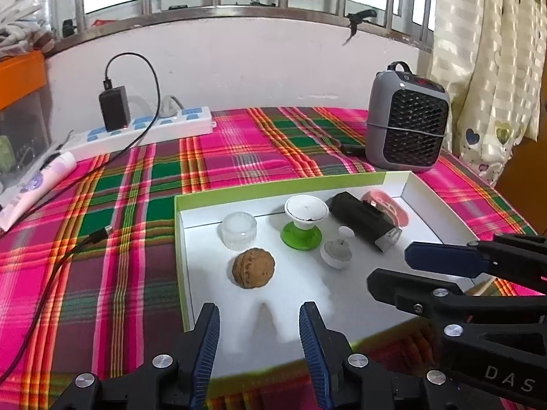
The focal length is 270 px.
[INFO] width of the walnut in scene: 2.9 centimetres.
